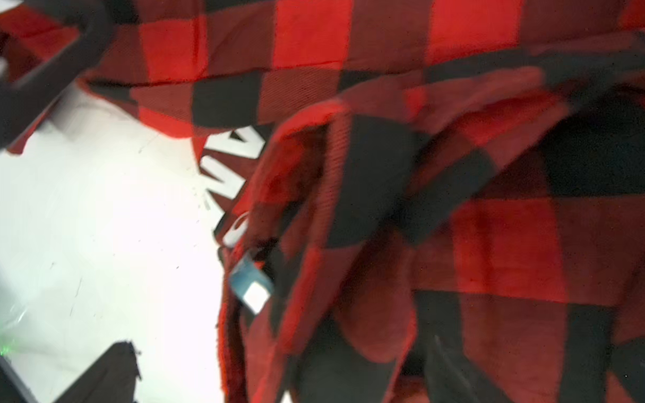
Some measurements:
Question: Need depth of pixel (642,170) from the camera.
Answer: 0.153 m

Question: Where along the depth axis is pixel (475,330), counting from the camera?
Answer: 0.171 m

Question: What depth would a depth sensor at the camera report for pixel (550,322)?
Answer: 0.164 m

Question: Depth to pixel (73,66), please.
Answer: 0.117 m

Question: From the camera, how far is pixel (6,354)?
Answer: 0.267 m

